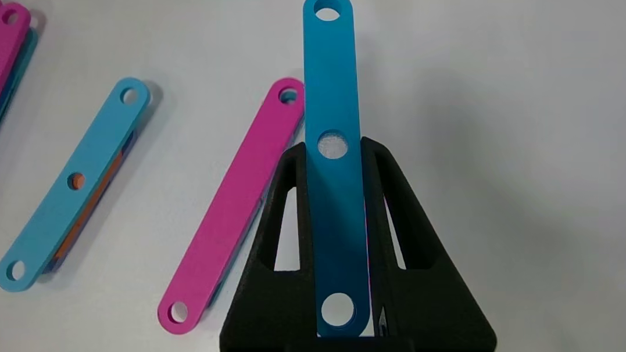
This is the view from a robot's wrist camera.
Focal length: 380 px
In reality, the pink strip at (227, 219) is 2.1 centimetres wide.
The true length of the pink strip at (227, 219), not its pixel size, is 13.1 centimetres.
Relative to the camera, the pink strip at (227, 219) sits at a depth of 17.7 centimetres.
